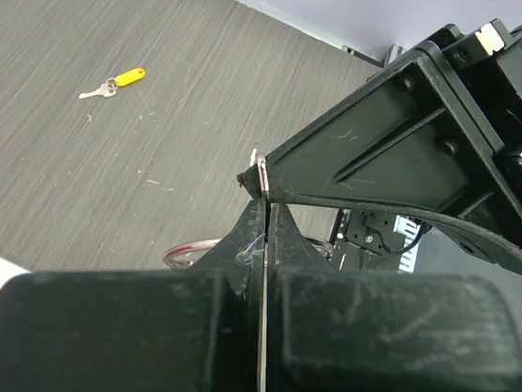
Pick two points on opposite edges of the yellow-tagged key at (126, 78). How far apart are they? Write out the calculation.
Physical size ≈ 4.7 cm
Opposite edges: (115, 83), (144, 70)
Apparent size = sqrt((144 - 115)^2 + (83 - 70)^2) = 32 px
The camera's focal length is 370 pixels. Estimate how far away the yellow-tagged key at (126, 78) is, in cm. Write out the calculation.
Depth = focal length * physical size / apparent size = 370 * 4.7 / 32 = 54.3 cm
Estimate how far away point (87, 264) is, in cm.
46.5
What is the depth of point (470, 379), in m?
0.03
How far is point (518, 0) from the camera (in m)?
0.57
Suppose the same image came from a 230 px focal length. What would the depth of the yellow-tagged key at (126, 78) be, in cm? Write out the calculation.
Depth = focal length * physical size / apparent size = 230 * 4.7 / 32 = 33.8 cm
